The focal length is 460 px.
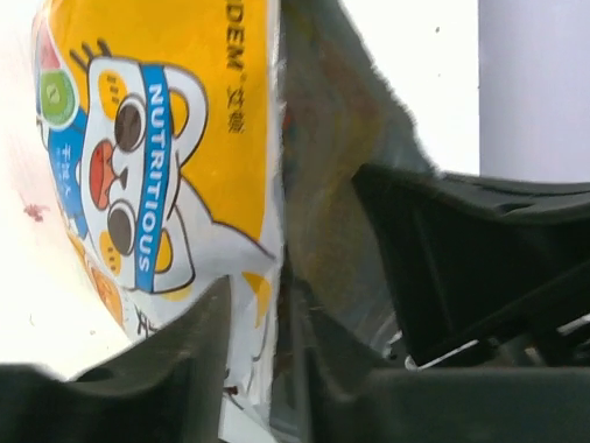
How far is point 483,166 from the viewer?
67.3 centimetres

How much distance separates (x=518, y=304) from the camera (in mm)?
117

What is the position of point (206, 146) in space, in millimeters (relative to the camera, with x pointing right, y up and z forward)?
(-29, 24, 149)

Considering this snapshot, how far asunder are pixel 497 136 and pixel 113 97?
61.2cm

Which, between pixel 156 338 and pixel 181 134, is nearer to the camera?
pixel 156 338

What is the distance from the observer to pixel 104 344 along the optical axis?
1.340 ft

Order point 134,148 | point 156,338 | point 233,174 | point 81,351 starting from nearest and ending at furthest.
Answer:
point 156,338 < point 233,174 < point 134,148 < point 81,351

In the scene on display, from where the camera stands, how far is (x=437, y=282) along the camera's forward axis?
152 mm

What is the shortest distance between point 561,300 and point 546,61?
59.8 cm

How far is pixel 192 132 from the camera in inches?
5.95

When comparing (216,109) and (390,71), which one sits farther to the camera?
(390,71)

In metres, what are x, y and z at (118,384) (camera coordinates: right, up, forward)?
(-0.027, -0.025, 0.067)

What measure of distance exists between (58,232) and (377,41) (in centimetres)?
39.4

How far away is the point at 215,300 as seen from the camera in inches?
4.77

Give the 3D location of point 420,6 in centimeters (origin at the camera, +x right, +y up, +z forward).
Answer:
(15.0, 25.8, 55.6)

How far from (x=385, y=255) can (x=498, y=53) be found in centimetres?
57.6

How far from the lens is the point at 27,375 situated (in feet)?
0.119

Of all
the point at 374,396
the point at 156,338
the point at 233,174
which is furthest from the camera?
the point at 233,174

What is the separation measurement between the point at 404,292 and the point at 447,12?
529 millimetres

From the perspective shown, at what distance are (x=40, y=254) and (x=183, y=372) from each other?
35.0 centimetres

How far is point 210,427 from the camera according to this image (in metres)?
0.105

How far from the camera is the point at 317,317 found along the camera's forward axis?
0.356ft
